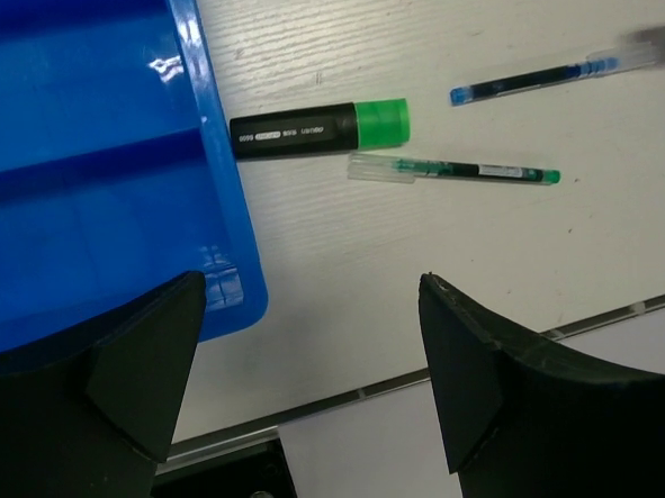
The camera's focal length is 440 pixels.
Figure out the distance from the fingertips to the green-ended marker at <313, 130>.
about 5.1 in
